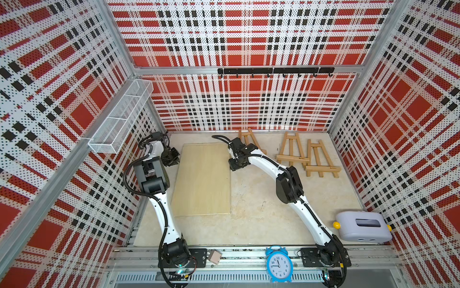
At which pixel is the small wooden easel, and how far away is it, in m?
(336, 170), 0.988 m
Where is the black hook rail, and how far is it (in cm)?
(315, 71), 90.0 cm
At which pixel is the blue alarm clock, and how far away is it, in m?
(279, 263), 0.712 m
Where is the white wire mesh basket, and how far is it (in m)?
(108, 137), 0.695 m
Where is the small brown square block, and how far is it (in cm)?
(214, 256), 73.8 cm
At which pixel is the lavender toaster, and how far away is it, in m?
(356, 226), 0.744 m
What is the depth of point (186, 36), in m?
0.80
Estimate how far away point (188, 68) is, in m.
0.93
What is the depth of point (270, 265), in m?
0.71
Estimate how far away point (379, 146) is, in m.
0.84
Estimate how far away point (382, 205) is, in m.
0.83
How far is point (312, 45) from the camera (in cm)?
83.9
